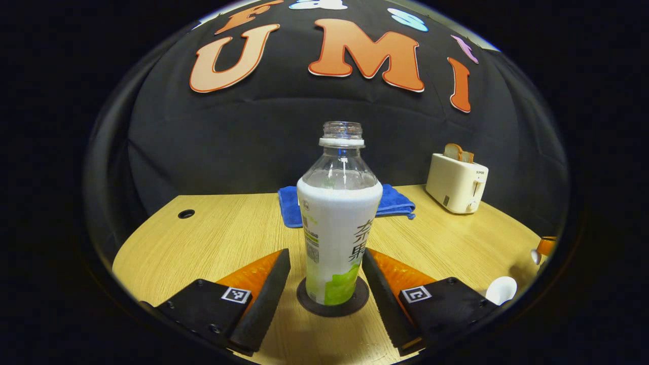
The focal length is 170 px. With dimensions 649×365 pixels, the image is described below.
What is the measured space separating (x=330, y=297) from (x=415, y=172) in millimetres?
520

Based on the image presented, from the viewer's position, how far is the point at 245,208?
15.33 inches

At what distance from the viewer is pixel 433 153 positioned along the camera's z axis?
0.471 metres

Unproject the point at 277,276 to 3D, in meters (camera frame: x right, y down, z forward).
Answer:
(-0.039, 0.084, 0.110)

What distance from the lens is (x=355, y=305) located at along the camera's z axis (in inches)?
5.55

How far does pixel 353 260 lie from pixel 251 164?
422 mm

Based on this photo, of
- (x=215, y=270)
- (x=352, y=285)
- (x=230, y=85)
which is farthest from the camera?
(x=230, y=85)

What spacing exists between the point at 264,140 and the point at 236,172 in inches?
5.78

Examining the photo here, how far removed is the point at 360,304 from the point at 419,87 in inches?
24.34

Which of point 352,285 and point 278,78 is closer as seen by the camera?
point 352,285

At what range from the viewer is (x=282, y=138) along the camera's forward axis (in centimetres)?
41.2

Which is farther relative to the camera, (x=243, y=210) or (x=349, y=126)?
(x=243, y=210)

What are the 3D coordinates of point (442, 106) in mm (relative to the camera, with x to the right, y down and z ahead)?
(413, -314, 387)

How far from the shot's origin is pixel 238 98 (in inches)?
13.34

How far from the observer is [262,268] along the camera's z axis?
0.109 metres

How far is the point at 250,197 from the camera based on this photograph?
454mm

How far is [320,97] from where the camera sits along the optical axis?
36.7 centimetres

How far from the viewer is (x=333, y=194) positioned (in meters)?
0.089

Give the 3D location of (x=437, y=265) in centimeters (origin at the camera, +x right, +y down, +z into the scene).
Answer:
(19.8, 15.8, 19.9)

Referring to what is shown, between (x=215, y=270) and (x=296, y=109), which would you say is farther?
(x=296, y=109)

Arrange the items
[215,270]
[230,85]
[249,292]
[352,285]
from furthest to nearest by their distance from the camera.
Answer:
[230,85] → [215,270] → [352,285] → [249,292]

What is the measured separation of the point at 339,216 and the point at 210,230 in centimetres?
33.6

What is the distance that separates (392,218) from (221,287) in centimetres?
36.8
